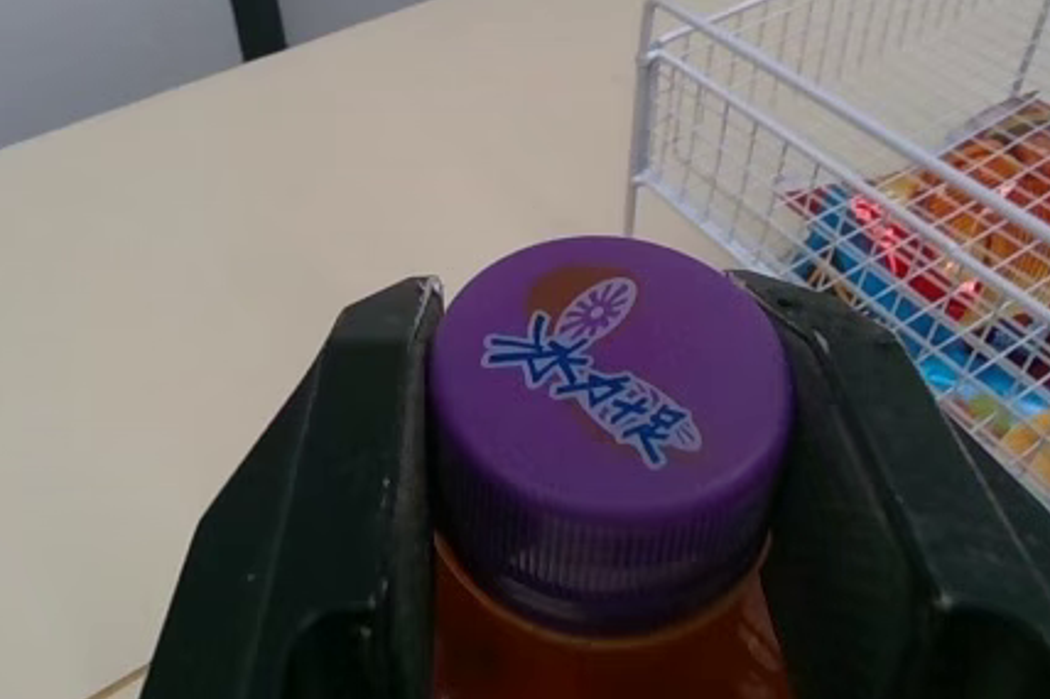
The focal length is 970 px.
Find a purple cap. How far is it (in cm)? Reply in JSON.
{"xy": [609, 398], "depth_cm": 7.5}
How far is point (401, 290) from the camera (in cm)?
8.7
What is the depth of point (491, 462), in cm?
7.1
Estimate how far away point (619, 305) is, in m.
0.083
